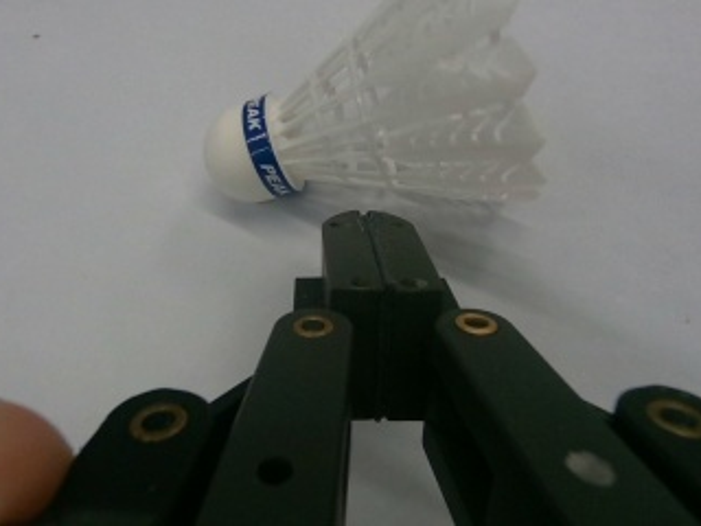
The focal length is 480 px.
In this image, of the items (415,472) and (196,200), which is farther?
(196,200)

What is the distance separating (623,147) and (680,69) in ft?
0.131

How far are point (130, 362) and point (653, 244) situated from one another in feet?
0.459

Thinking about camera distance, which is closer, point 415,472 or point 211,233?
point 415,472

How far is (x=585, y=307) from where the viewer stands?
12.2 centimetres

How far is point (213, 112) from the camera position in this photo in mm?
152

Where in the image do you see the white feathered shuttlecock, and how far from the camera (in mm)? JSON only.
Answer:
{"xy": [382, 121], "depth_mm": 98}

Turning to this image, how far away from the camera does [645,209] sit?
0.134 m

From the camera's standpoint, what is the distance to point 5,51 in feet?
0.546

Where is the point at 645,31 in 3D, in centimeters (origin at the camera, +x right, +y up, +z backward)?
(9.9, 7.8, -16.4)

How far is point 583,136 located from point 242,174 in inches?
4.01

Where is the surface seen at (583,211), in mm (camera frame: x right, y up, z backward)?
(64, 14, -134)

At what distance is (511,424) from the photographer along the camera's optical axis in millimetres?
55

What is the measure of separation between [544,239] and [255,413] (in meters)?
0.101

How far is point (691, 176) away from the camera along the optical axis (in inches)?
5.46

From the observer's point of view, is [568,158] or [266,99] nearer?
[266,99]

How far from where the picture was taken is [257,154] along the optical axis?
0.107 metres

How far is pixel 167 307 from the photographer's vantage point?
12.4 cm
